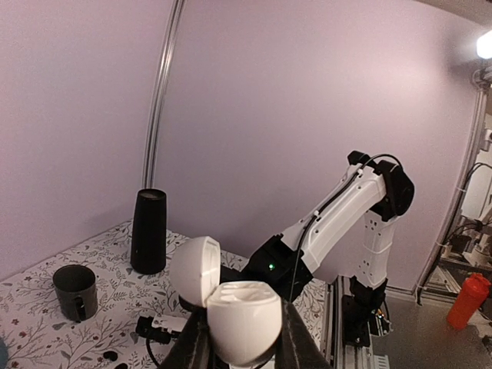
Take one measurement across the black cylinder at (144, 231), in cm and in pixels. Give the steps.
True size: about 8.3 cm
Endpoints: (132, 231), (166, 231)
Apparent size = 166 - 132 = 34 px
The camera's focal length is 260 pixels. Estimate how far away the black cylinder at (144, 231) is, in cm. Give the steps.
Depth = focal length * true size / apparent size = 260 * 8.3 / 34 = 63.5 cm
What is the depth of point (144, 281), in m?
0.59
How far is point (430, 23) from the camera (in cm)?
55.3
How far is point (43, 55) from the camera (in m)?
0.41
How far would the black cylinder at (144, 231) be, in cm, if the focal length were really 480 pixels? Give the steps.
Depth = focal length * true size / apparent size = 480 * 8.3 / 34 = 117.2 cm
